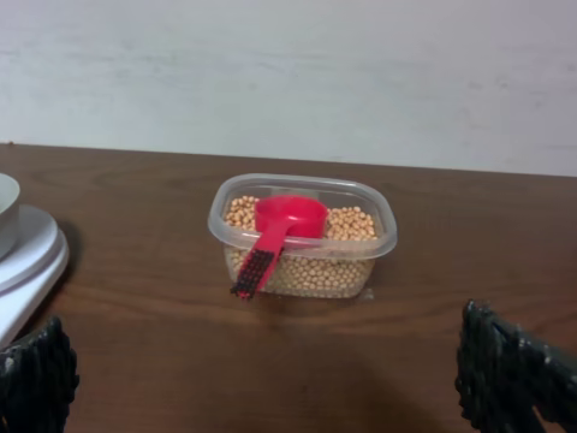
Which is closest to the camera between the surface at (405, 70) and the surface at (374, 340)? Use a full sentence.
Of the surface at (405, 70) and the surface at (374, 340), the lower depth value goes to the surface at (374, 340).

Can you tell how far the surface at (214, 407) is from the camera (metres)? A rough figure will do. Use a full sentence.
Measured from the camera, the surface at (214, 407) is 0.26 m away.

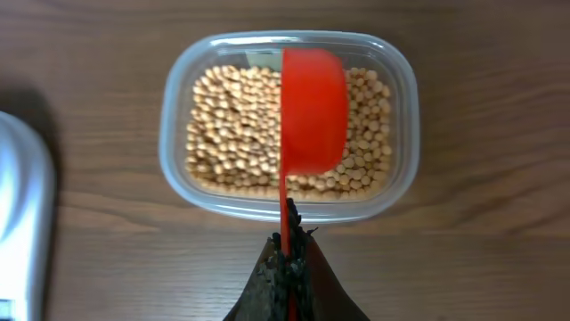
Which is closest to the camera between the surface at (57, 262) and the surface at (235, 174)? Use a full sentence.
Of the surface at (57, 262) and the surface at (235, 174), the lower depth value goes to the surface at (235, 174).

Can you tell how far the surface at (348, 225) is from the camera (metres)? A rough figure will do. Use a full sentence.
Measured from the camera, the surface at (348, 225) is 0.23 m away.

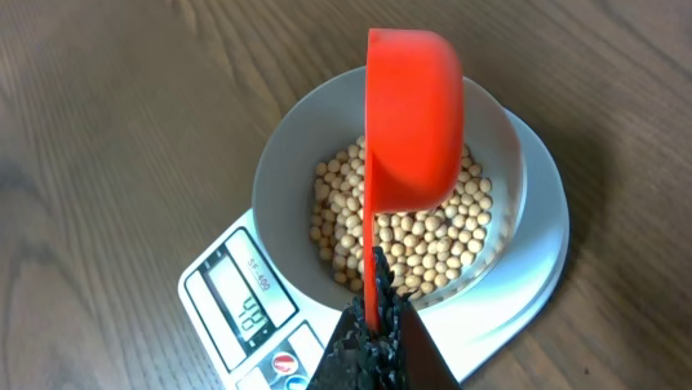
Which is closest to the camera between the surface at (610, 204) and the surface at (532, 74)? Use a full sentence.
Of the surface at (610, 204) and the surface at (532, 74), the lower depth value goes to the surface at (610, 204).

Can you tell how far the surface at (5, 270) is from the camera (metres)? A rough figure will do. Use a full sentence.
Measured from the camera, the surface at (5, 270) is 0.34 m away.

